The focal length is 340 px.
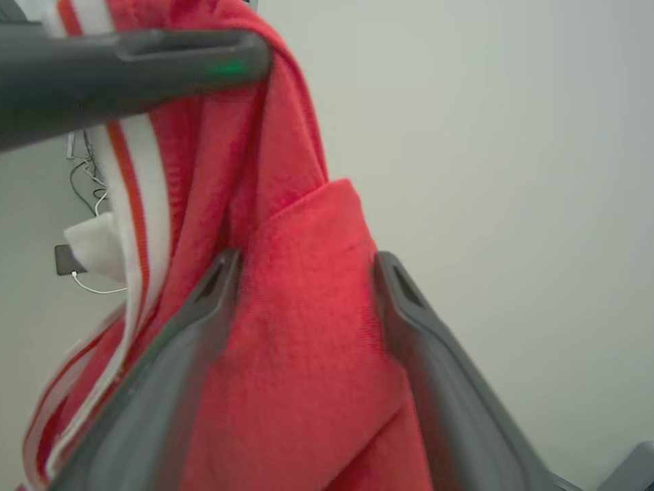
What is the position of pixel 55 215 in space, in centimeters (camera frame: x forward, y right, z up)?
(112.9, -97.6, 10.9)

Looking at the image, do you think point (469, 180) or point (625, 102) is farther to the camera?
point (469, 180)

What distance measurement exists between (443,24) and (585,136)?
10.63 inches

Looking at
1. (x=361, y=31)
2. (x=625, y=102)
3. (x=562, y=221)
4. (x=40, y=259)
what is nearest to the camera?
(x=625, y=102)

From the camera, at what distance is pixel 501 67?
0.502 m

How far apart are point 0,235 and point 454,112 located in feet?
4.308

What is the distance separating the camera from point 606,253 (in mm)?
495

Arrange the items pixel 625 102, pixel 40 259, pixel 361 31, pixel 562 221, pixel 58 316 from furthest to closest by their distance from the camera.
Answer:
1. pixel 40 259
2. pixel 58 316
3. pixel 361 31
4. pixel 562 221
5. pixel 625 102

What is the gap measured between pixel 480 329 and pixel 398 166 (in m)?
0.334

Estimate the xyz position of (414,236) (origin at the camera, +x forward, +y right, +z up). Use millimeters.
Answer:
(639, 164, 16)

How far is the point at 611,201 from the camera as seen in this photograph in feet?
1.564

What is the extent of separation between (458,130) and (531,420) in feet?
1.756

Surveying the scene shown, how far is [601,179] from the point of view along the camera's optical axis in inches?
18.73

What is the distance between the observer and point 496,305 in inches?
23.40

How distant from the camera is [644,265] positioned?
474mm

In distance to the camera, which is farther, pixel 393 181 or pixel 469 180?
pixel 393 181

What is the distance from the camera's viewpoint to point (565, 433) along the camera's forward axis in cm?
58.9

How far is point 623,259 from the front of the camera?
486mm

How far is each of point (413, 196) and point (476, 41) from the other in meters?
0.258

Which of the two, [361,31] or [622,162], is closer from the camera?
[622,162]

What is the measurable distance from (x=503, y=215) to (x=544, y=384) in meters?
0.306

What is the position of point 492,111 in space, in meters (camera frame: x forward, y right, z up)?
(0.524, 0.256, 0.208)

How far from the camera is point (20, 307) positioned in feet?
2.461
